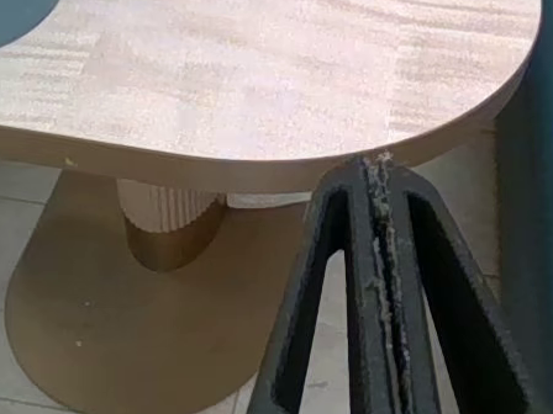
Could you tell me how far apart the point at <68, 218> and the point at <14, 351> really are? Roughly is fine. 9 inches
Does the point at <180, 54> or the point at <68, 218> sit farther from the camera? the point at <68, 218>
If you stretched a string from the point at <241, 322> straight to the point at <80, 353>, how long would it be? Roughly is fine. 8 inches
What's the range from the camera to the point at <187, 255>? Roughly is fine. 44 inches
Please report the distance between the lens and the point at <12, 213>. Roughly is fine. 46 inches
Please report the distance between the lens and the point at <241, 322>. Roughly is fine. 42 inches
